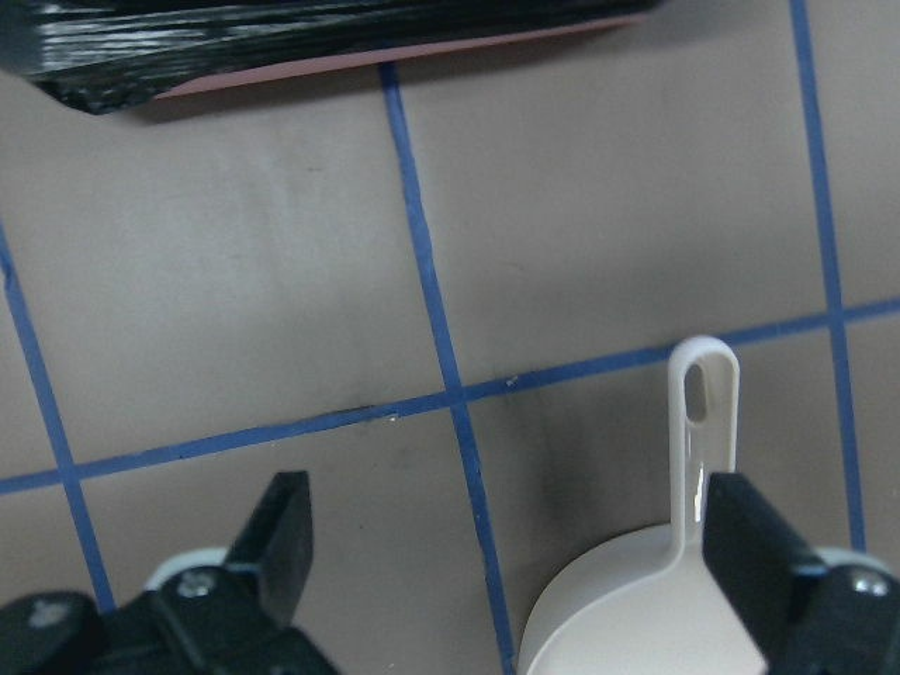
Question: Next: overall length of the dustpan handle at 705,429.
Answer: Around 10.8cm

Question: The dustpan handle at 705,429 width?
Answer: Around 4.0cm

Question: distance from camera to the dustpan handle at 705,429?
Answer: Around 40.0cm

